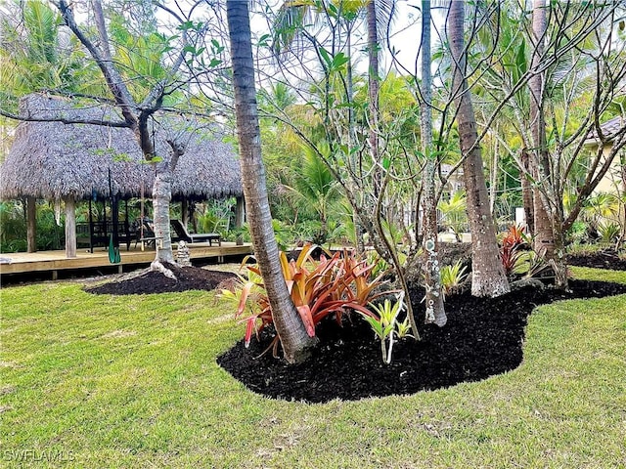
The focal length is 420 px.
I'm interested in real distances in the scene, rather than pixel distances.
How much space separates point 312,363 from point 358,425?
0.78 m

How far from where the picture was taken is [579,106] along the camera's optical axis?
982 cm

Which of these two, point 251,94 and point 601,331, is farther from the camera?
point 601,331

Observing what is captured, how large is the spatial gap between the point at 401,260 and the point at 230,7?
3.91m

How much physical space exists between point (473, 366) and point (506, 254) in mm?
2679

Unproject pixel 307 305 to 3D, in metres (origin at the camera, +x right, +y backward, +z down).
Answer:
(-0.04, -3.23, 0.55)

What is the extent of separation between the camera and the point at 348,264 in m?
3.71

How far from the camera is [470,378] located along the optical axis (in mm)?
2875

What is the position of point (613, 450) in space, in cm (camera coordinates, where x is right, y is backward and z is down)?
(146, -203, 105)

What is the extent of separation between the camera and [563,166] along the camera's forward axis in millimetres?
8133

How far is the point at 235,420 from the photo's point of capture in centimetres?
249

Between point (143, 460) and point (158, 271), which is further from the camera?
point (158, 271)

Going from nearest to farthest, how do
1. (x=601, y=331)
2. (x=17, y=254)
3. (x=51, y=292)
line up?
1. (x=601, y=331)
2. (x=51, y=292)
3. (x=17, y=254)

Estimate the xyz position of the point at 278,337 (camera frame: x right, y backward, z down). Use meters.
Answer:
(-0.27, -3.29, 0.81)

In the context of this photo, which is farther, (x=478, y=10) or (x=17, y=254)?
(x=17, y=254)

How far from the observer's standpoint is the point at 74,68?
6.20 m

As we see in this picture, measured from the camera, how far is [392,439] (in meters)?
2.22

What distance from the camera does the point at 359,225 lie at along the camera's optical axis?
215 inches

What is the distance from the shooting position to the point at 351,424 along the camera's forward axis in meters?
2.37

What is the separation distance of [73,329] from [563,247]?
5660 millimetres

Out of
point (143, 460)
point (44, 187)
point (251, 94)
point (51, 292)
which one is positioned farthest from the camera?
point (44, 187)

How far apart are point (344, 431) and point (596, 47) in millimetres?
6772

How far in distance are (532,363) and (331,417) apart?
163 cm
